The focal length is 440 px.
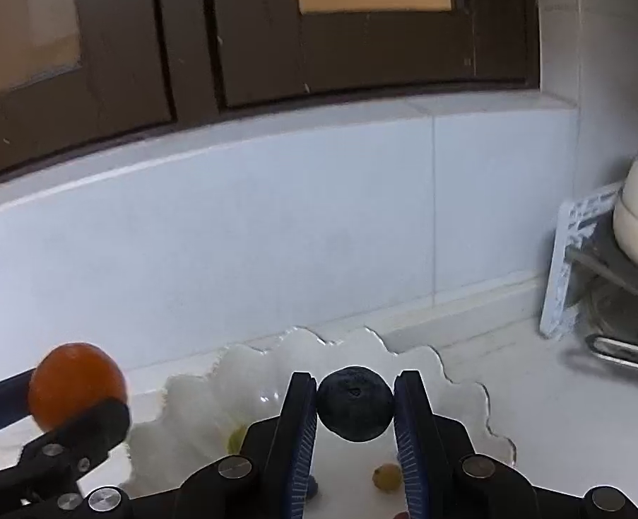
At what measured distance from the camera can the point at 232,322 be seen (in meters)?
0.390

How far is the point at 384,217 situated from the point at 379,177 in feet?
0.124

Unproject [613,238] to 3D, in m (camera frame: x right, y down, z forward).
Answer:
(0.280, -0.022, 0.348)

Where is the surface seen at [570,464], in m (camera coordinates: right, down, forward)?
(0.208, 0.173, 0.292)

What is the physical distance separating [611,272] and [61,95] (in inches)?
20.21

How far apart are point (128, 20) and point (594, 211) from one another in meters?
0.469

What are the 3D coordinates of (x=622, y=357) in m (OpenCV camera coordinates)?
(0.261, 0.085, 0.304)

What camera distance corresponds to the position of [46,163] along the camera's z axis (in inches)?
13.53

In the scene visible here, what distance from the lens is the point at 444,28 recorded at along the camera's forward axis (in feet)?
1.264

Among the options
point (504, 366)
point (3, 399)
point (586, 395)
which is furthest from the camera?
point (504, 366)

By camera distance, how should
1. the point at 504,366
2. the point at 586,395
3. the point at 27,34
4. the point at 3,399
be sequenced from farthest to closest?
1. the point at 504,366
2. the point at 586,395
3. the point at 27,34
4. the point at 3,399

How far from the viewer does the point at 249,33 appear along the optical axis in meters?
0.344

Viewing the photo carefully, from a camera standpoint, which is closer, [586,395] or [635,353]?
[635,353]

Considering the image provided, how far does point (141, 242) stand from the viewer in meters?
0.335

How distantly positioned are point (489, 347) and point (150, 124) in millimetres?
410

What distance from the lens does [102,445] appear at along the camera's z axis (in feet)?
0.431

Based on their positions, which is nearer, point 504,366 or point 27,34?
point 27,34

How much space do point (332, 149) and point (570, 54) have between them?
0.954ft

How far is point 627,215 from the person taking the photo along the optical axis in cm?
31.4

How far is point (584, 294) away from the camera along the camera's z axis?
1.358ft

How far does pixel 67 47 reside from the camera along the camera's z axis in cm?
31.8

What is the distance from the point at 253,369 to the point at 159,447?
111 millimetres

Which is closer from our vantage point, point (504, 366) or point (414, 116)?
point (414, 116)
